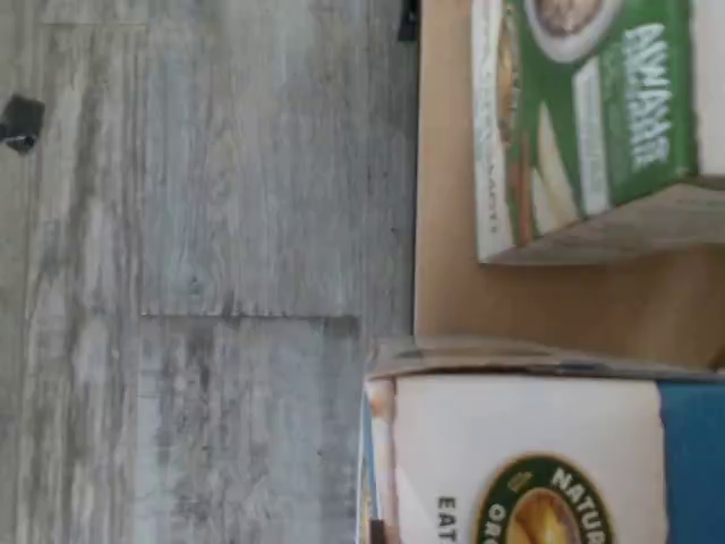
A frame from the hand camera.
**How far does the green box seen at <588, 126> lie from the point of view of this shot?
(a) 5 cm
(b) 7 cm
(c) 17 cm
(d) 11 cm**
(c) 17 cm

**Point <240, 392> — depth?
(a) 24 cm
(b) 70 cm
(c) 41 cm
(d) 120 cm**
(c) 41 cm

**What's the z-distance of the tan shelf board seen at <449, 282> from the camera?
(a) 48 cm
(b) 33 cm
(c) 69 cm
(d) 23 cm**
(b) 33 cm

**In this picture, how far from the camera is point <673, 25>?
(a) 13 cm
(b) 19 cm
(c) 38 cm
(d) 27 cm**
(a) 13 cm

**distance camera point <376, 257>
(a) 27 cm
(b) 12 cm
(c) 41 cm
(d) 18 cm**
(c) 41 cm

